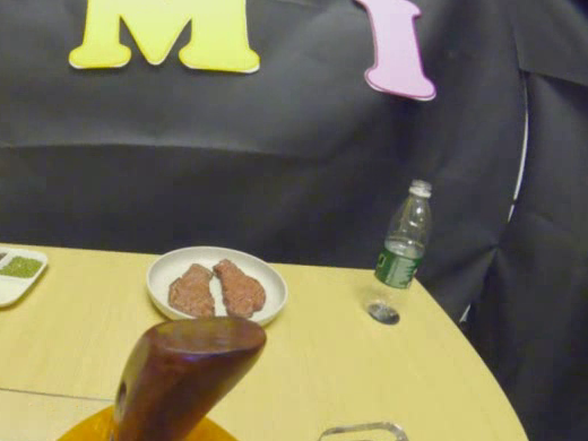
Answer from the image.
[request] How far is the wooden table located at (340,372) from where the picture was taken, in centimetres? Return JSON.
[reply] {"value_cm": 39.9}
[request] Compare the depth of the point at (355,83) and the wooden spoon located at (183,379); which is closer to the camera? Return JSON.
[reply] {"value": "wooden spoon located at (183,379)"}
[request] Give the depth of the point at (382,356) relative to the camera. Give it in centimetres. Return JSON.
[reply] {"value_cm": 44.7}
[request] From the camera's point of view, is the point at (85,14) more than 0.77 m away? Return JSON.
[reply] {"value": false}
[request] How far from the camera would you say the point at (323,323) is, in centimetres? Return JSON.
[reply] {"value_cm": 49.2}
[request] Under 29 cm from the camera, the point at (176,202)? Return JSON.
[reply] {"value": false}
